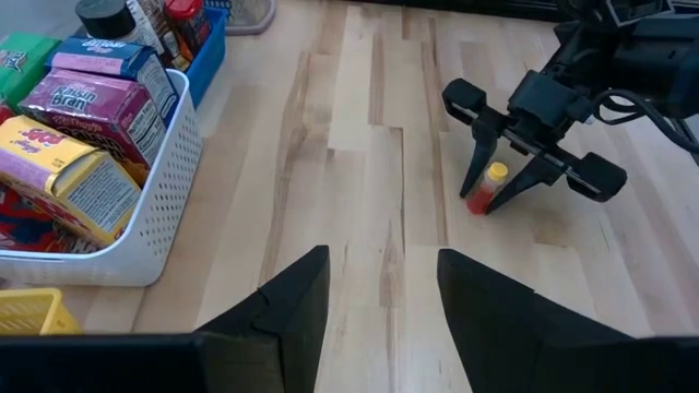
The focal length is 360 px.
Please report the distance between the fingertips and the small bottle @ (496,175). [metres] 0.246 m
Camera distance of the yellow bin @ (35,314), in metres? 0.258 m
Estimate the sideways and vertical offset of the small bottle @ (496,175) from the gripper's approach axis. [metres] 0.119 m to the right; 0.033 m down
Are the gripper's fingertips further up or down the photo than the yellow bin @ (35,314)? up
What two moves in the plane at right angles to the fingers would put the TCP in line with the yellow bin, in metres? 0.244 m to the left; 0.113 m down
